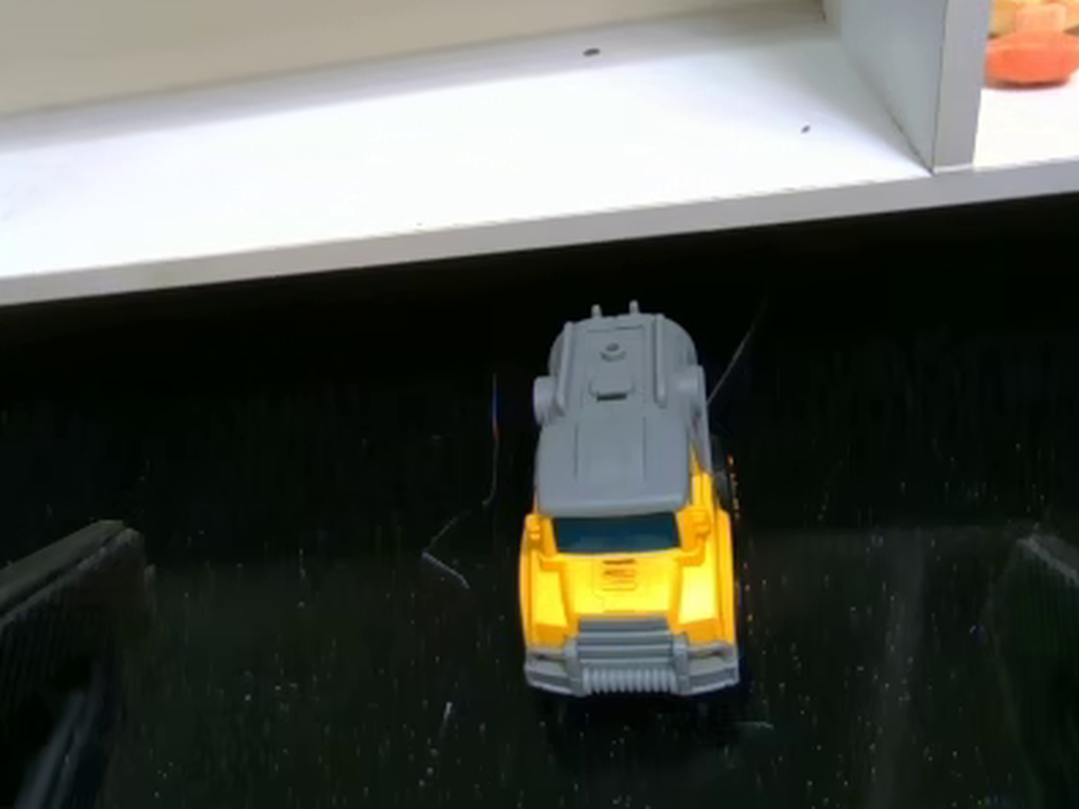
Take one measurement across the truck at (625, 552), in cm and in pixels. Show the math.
Physical size ≈ 11.0 cm
Edge pixels: (615, 318), (632, 693)
Size in pixels = sqrt((632 - 615)^2 + (693 - 318)^2) = 375 px
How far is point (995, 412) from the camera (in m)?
0.313
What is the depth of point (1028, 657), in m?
0.091
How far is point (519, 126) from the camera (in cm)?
36.2
